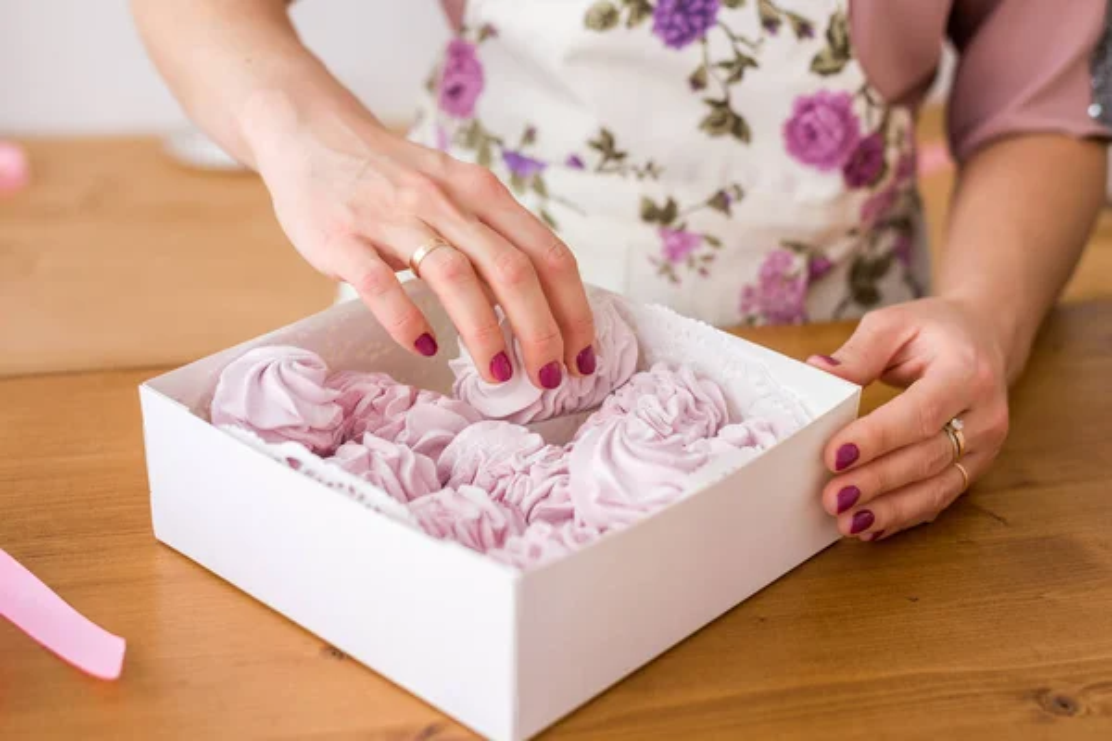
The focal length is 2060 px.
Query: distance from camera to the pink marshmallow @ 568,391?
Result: ~75.2cm
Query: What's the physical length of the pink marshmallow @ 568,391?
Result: ~6.8cm
